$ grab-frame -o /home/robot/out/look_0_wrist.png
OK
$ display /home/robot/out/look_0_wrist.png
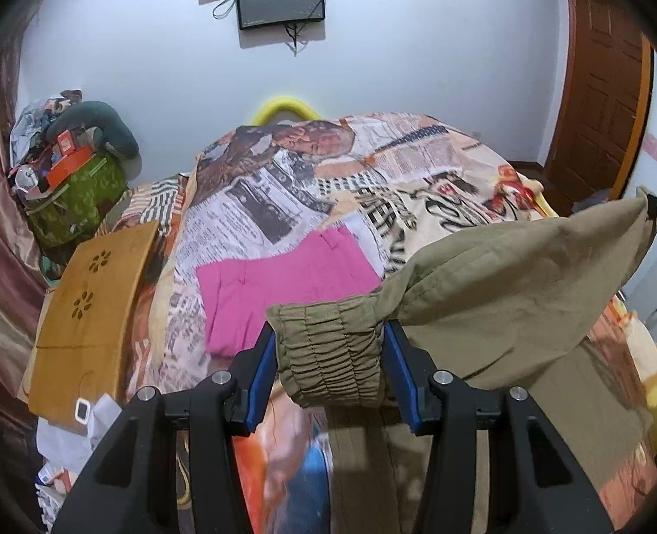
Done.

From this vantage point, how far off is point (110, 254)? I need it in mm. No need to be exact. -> 486
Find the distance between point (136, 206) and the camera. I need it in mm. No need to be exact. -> 673
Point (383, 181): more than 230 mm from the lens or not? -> yep
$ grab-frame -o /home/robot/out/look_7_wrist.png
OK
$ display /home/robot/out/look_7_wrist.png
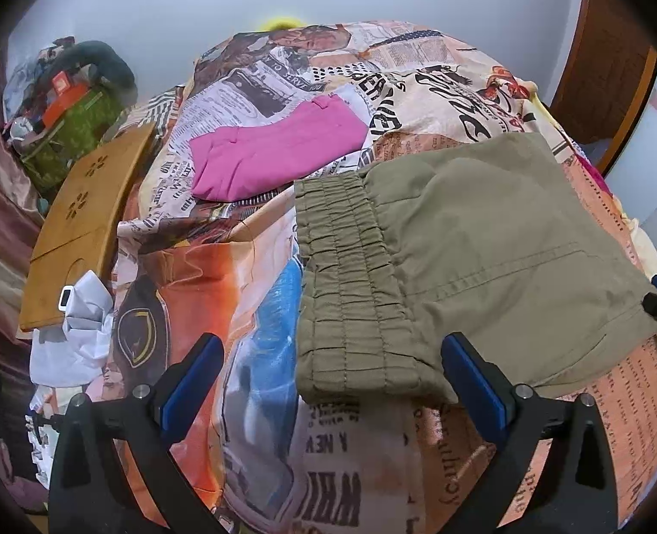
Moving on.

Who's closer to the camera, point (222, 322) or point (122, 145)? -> point (222, 322)
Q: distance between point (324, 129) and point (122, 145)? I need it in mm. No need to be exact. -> 541
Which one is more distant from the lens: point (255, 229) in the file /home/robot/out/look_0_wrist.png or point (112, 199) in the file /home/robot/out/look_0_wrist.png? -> point (112, 199) in the file /home/robot/out/look_0_wrist.png
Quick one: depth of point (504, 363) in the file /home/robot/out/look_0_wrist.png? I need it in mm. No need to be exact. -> 131
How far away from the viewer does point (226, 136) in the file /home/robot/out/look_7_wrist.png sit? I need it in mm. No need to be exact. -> 359
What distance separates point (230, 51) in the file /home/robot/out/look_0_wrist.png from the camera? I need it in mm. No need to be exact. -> 888
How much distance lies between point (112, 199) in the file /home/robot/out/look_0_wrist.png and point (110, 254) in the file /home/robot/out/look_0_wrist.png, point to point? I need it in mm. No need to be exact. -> 892
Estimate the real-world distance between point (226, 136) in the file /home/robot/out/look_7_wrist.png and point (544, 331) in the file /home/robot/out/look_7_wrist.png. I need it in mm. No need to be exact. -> 448
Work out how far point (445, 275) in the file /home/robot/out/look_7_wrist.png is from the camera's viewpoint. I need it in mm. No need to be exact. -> 131
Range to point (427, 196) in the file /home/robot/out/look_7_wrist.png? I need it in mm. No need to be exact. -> 159
